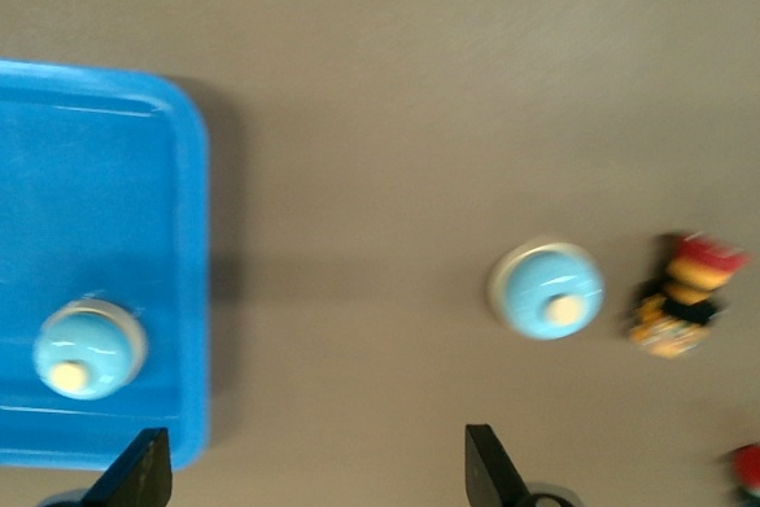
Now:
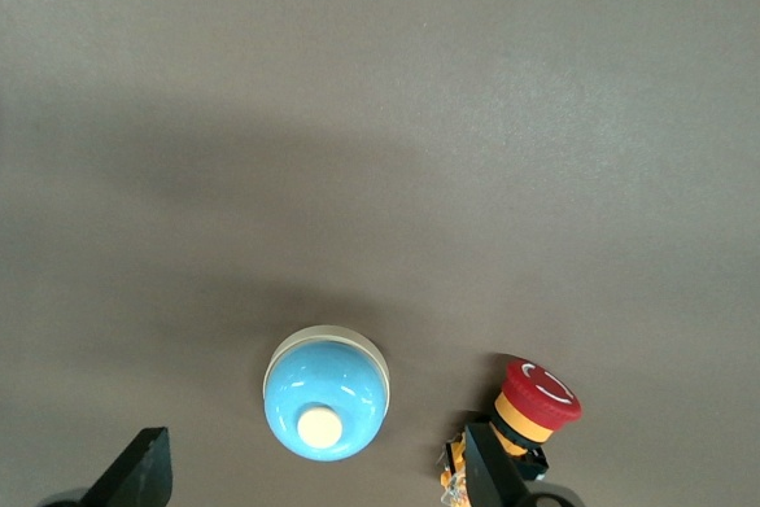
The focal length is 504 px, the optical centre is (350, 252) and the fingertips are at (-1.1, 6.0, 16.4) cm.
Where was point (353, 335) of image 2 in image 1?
[559, 242]
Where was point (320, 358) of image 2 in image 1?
[548, 263]
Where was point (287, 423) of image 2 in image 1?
[536, 314]
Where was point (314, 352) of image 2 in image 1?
[540, 260]
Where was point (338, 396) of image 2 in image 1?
[570, 286]
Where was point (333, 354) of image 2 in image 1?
[555, 258]
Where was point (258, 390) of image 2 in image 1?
[485, 303]
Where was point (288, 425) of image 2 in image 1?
[537, 316]
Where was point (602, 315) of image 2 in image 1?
[744, 186]
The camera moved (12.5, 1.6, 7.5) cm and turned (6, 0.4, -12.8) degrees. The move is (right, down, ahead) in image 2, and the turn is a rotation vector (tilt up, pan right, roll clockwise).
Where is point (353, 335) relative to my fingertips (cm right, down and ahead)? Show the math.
Match in image 1: (559, 242)
Lens distortion: small
Corrected for the turn = (559, 242) rotated by (-6, -0.4, 12.8) degrees = (548, 341)
Parallax in x = 548 - 353 = 195 px
Pixels from centre = 548 - 350 = 198 px
Depth = (focal length * move right - pixels from centre * move ahead) / parallax = (504 * 12.5 - 198 * 7.5) / 195 = (6300 - 1485) / 195 = 4815 / 195 = 24.7 cm
Right of the camera = (x - centre x) * depth / focal length = (353 - 350) * 24.7 / 504 = 0.1 cm
Down from the camera = (y - centre y) * depth / focal length = (335 - 252) * 24.7 / 504 = 4.1 cm
From the fingertips = (right, down, depth) - fingertips = (0.1, 4.1, 24.7) - (-1.1, 6.0, 16.4) = (1.2, -1.9, 8.3) cm
If I closed now, would that point be between the fingertips? no
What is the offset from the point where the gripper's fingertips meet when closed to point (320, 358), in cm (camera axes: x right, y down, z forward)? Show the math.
Match in image 1: (548, 263)
Lens distortion: small
Corrected for the turn = (548, 263) rotated by (-6, -0.4, 12.8) degrees = (533, 359)
Parallax in x = 533 - 320 = 213 px
Pixels from centre = 533 - 350 = 183 px
Depth = (focal length * move right - pixels from centre * move ahead) / parallax = (504 * 12.5 - 183 * 7.5) / 213 = (6300 - 1372.5) / 213 = 4927.5 / 213 = 23.1 cm
Right of the camera = (x - centre x) * depth / focal length = (320 - 350) * 23.1 / 504 = -1.4 cm
Down from the camera = (y - centre y) * depth / focal length = (358 - 252) * 23.1 / 504 = 4.9 cm
From the fingertips = (right, down, depth) - fingertips = (-1.4, 4.9, 23.1) - (-1.1, 6.0, 16.4) = (-0.3, -1.1, 6.7) cm
If I closed now, would that point be between the fingertips? no
